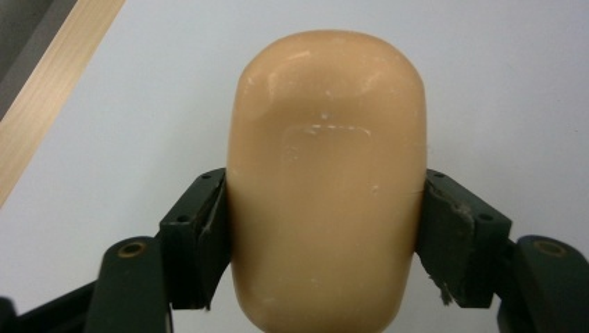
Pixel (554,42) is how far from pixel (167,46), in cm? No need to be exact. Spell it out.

twenty-nine centimetres

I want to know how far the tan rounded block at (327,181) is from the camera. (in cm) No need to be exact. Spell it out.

eight centimetres

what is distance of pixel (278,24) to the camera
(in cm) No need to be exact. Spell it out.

twenty-five centimetres

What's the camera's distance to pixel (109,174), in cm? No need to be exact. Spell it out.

twenty-four centimetres

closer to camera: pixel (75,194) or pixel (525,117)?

pixel (525,117)

